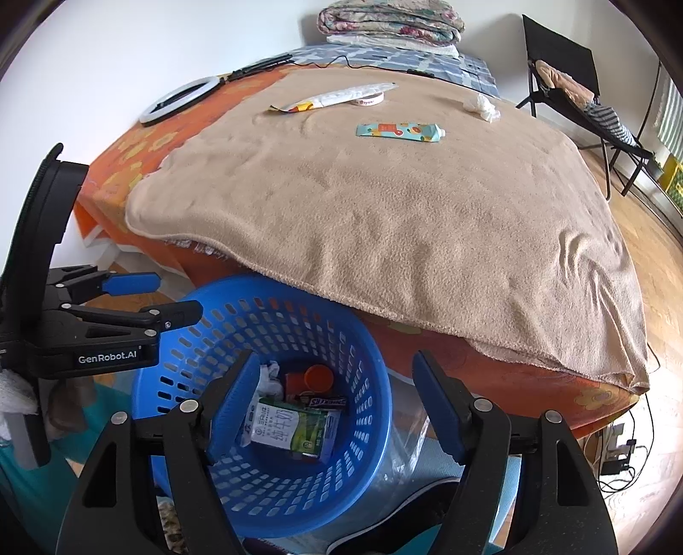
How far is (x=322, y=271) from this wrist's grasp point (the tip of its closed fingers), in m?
0.069

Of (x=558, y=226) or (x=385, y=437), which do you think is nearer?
(x=385, y=437)

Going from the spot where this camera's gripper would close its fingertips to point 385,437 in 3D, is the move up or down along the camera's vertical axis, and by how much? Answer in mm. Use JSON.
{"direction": "down", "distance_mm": 76}

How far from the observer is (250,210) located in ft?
0.707

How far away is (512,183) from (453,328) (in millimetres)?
196

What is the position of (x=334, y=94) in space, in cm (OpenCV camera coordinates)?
(-0.2, -27.2, 30.8)

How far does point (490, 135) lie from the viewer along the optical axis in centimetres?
28.4

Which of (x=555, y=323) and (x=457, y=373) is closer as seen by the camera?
(x=555, y=323)

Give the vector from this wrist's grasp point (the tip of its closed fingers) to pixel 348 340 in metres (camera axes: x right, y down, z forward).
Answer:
(0.010, 0.016, 0.111)

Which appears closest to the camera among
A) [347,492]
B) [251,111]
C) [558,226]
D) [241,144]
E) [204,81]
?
[347,492]

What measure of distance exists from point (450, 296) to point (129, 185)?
44.6 cm

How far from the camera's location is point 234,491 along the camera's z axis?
0.196 m

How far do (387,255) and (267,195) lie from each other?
0.122 meters

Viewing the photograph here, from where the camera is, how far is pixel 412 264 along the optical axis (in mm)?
180

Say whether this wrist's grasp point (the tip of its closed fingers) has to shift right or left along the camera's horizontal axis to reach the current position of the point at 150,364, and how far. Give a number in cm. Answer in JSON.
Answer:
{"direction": "left", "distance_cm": 9.5}

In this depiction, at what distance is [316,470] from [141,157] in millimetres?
591

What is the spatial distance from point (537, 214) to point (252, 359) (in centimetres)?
27.8

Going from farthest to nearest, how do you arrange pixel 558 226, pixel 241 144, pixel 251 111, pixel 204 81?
pixel 204 81 → pixel 251 111 → pixel 241 144 → pixel 558 226

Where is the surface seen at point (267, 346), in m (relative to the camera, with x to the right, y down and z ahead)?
(-0.101, 0.094, 0.372)

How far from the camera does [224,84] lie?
0.512 metres

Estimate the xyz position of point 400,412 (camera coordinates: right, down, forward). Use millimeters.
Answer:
(104, 210, 383)

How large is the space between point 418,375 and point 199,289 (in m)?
0.223

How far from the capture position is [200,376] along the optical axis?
289mm

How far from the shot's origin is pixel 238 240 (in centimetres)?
19.5

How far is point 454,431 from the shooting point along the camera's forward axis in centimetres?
6.7

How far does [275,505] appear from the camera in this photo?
0.597 ft
